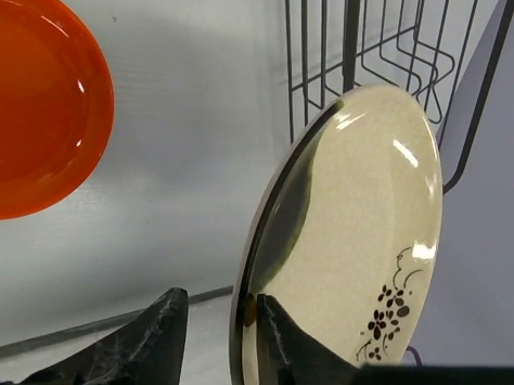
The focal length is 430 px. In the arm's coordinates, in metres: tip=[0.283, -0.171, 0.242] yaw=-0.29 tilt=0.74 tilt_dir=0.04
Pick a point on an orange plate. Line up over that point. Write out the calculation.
Orange plate: at (1, 90)
Going straight down, the gripper lands at: (13, 122)
Gap right in the image ≈ -0.001 m
Gap up in the image ≈ 0.021 m
Image right, in the arm's axes = (cos(yaw), sin(yaw)) = (cos(-0.29), sin(-0.29)) = (0.958, -0.286)
Image up, in the arm's axes = (-sin(yaw), cos(yaw)) = (0.286, 0.958)
Move = gap right * image right + gap up * image up = -0.001 * (0.958, -0.286) + 0.021 * (0.286, 0.958) = (0.005, 0.020) m
Goal = tip + move = (0.283, -0.171) + (0.005, 0.020) = (0.288, -0.151) m
Distance to move = sqrt(0.005^2 + 0.020^2) = 0.021 m
Lined up before the move (within 0.02 m)? 0.021 >= 0.02, so no
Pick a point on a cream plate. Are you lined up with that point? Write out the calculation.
Cream plate: at (343, 240)
Going straight down, the gripper lands at: (13, 122)
Gap right in the image ≈ 0.064 m
Gap up in the image ≈ -0.003 m
Image right, in the arm's axes = (cos(yaw), sin(yaw)) = (cos(-0.29), sin(-0.29)) = (0.958, -0.286)
Image up, in the arm's axes = (-sin(yaw), cos(yaw)) = (0.286, 0.958)
Move = gap right * image right + gap up * image up = 0.064 * (0.958, -0.286) + (-0.003) * (0.286, 0.958) = (0.060, -0.021) m
Goal = tip + move = (0.283, -0.171) + (0.060, -0.021) = (0.343, -0.192) m
Distance to move = sqrt(0.060^2 + (-0.021)^2) = 0.064 m
Lined up (within 0.02 m)? 0.064 >= 0.02, so no
